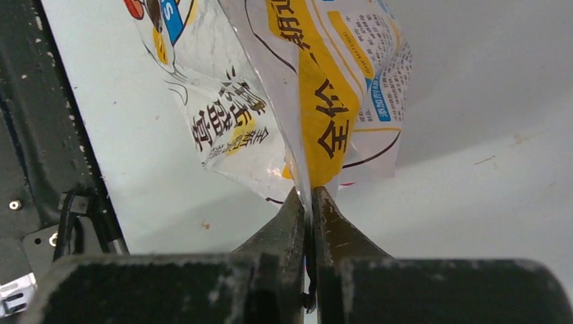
- Say whether pixel x=370, y=321 sits closer to the lens than pixel x=29, y=171 does. Answer yes or no.
- yes
- For this image, determine the depth of pixel x=550, y=179. Use mm.
- approximately 374 millimetres
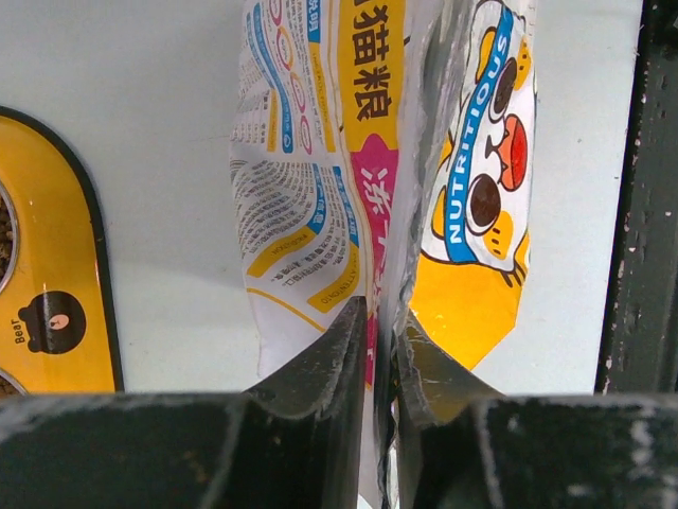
- Say whether pixel x=605, y=311 sits closer to the lens than pixel x=458, y=147 does. Answer yes or no.
- no
- For this image, determine the depth of pixel x=459, y=206. Use mm.
- approximately 180 millimetres
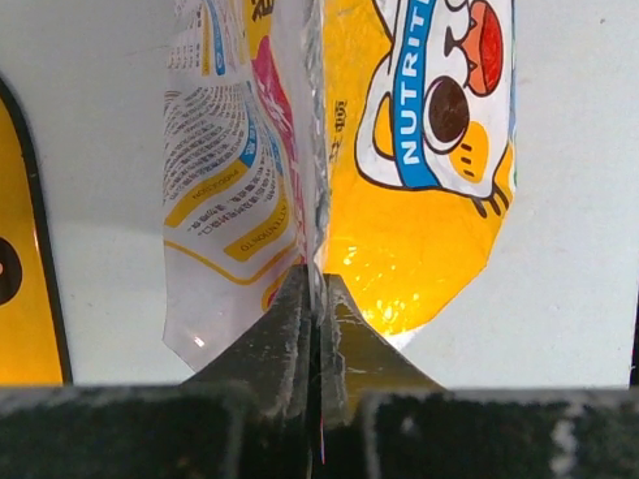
- Say whether pixel x=132, y=190 sits closer to the lens than pixel x=372, y=113 does. Answer yes or no.
- no
- For this image, determine the depth of pixel x=258, y=132. Use mm.
- approximately 211 millimetres
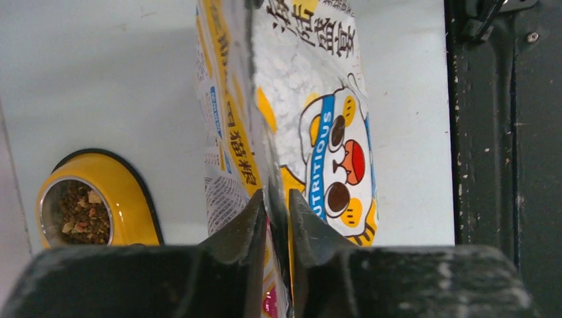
- Say whether pixel x=318, y=145 sits closer to the lens than pixel x=84, y=227 does. Answer yes or no.
- yes
- For this image, determine the depth of pixel x=148, y=162. Use mm.
- approximately 442 millimetres
